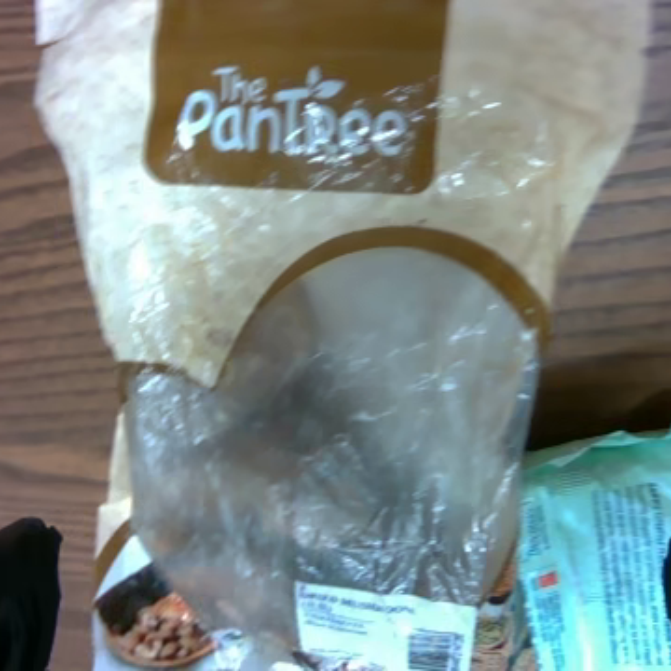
the white label at x=401, y=632 sideways distance from gripper = right by 0.3 in
the green packet at x=619, y=485 sideways distance from gripper = right by 2.5 in
the brown Pantree pouch at x=338, y=155 sideways distance from gripper = left by 0.3 in
